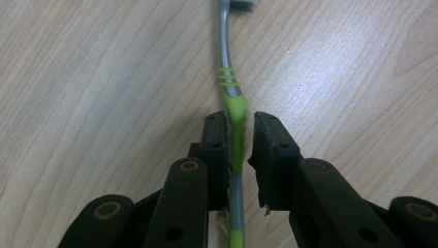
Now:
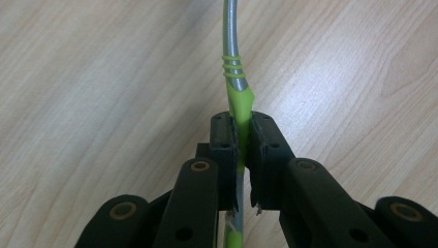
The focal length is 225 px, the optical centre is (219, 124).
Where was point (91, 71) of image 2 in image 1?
[52, 60]
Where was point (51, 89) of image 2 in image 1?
[9, 82]
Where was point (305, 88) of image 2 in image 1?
[301, 68]
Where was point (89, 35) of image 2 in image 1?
[44, 17]
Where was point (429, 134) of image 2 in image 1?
out of view
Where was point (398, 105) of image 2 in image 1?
[414, 85]
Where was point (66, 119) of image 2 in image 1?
[30, 115]
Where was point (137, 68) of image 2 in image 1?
[104, 54]
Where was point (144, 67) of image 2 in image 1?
[111, 52]
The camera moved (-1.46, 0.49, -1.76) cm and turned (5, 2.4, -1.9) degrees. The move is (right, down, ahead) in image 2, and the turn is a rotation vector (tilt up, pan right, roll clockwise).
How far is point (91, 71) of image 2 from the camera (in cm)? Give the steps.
Same point in image 1: (52, 60)
Lens distortion: small
With the camera's turn undone = (52, 60) rotated by (-5, -2.4, 1.9) degrees = (43, 73)
Shift in x = 43 − 91 = -48 px
Pixels from centre = 43 − 219 = -176 px
Depth = (focal length × move right − pixels from centre × move ahead) / shift = (225 × (-1.46) − (-176) × (-1.76)) / (-48) = (-328.5 − 309.76) / (-48) = -638.26 / (-48) = 13.3 cm
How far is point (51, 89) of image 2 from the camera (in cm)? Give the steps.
Same point in image 1: (9, 82)
Lens distortion: small
With the camera's turn undone = (9, 82) rotated by (-5, -2.4, 1.9) degrees = (-5, 94)
Shift in x = -5 − 51 = -56 px
Pixels from centre = -5 − 219 = -224 px
Depth = (focal length × move right − pixels from centre × move ahead) / shift = (225 × (-1.46) − (-224) × (-1.76)) / (-56) = (-328.5 − 394.24) / (-56) = -722.74 / (-56) = 12.9 cm
